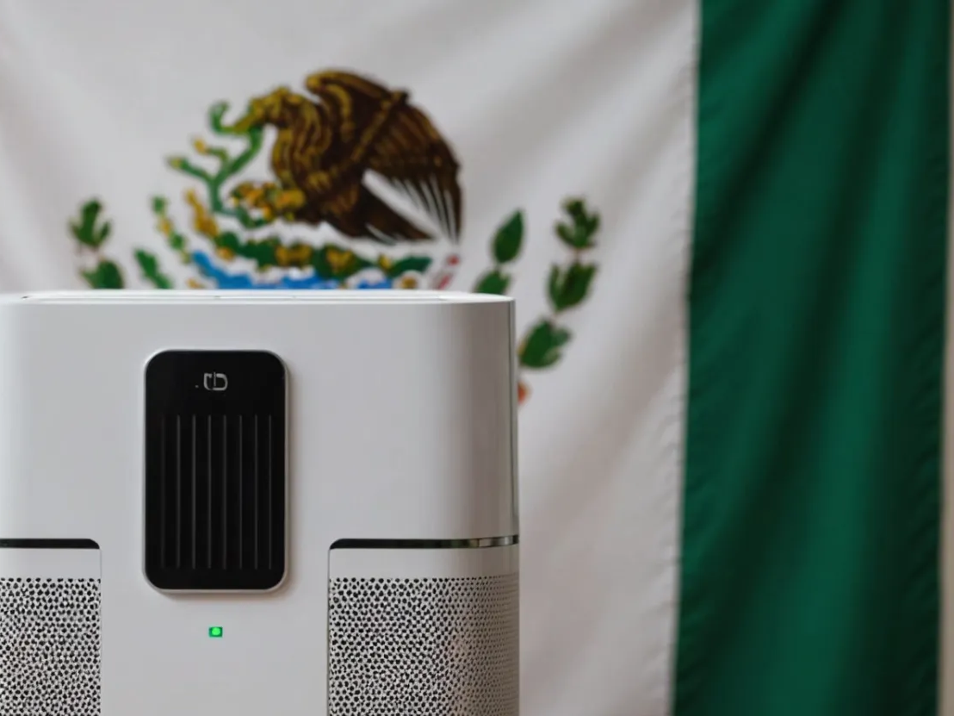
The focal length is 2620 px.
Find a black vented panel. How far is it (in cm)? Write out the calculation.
Pixel: (215, 470)
Edges: (215, 351), (215, 588)
Apparent size = 588 - 351 = 237 px
True size ≈ 11.5 cm
Distance from the camera = focal length × true size / apparent size = 2620 × 11.5 / 237 = 127.1 cm
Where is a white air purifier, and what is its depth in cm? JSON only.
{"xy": [226, 562], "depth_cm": 126.9}
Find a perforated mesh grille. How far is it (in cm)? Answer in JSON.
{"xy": [421, 687], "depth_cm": 127.4}
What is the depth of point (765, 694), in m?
1.78
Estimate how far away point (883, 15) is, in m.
1.76
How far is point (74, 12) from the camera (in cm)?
175.6
